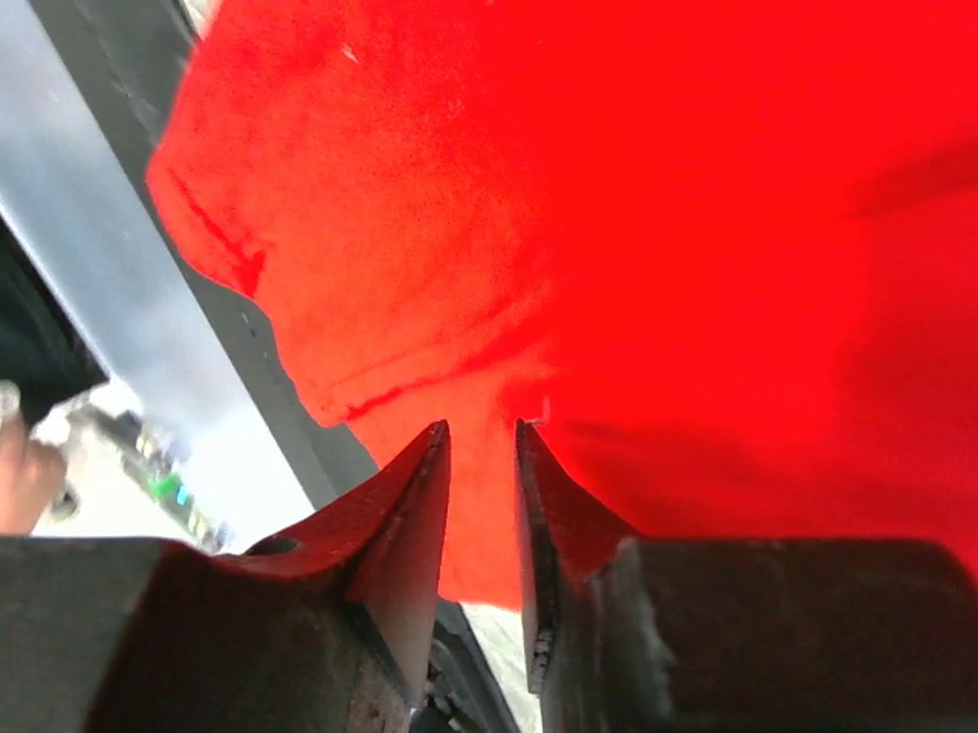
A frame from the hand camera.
Operator: can u tell if the red cloth @ [680, 225] is left or right of gripper
Robot: right
Operator: How far must the end effector move forward until its tips are level with the red cloth @ [680, 225]?
Robot: 1.4 centimetres
